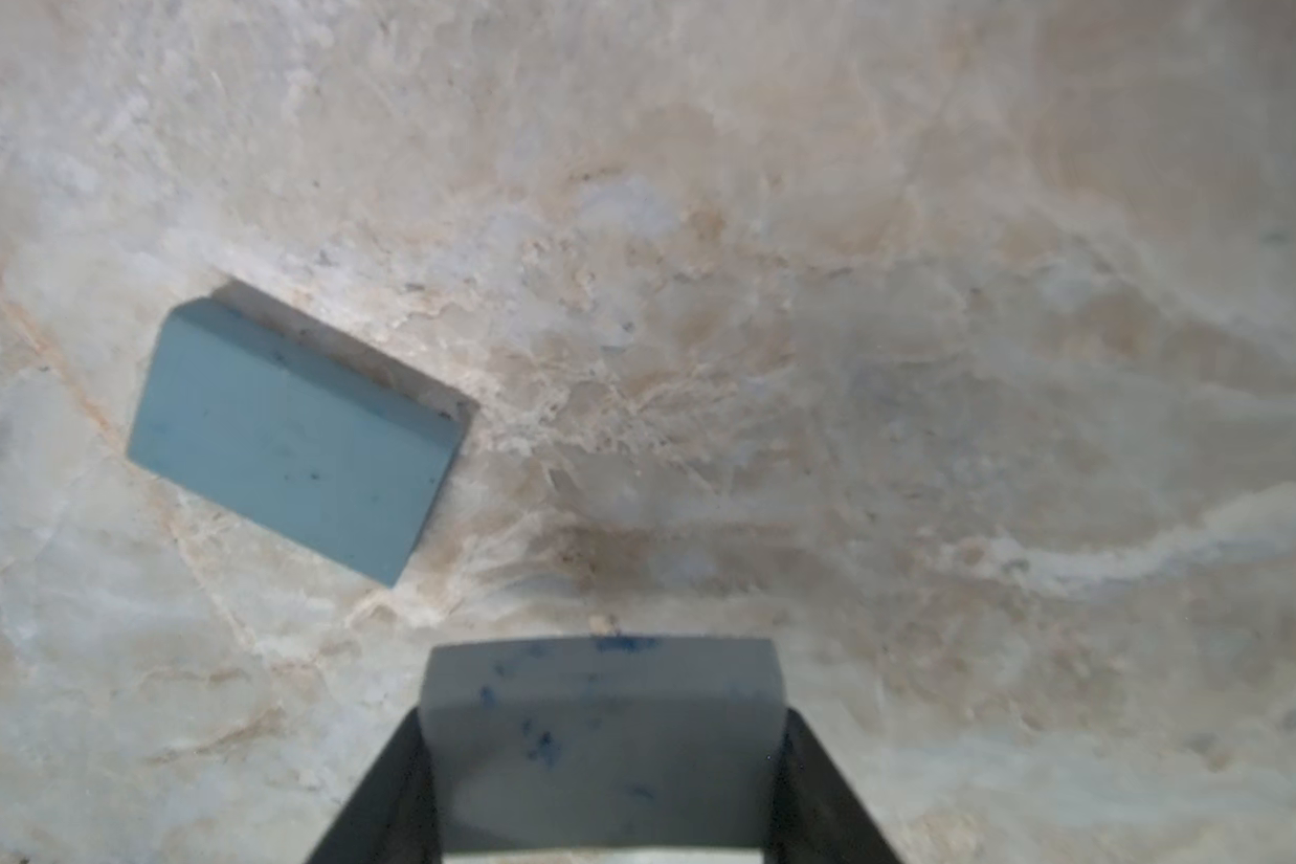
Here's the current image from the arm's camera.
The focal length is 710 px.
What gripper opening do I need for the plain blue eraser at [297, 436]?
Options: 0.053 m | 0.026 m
0.026 m
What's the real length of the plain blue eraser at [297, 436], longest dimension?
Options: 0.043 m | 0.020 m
0.043 m
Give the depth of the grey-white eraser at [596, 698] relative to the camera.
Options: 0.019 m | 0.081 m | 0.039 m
0.081 m
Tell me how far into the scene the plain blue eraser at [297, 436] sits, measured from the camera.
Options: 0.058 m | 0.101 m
0.101 m
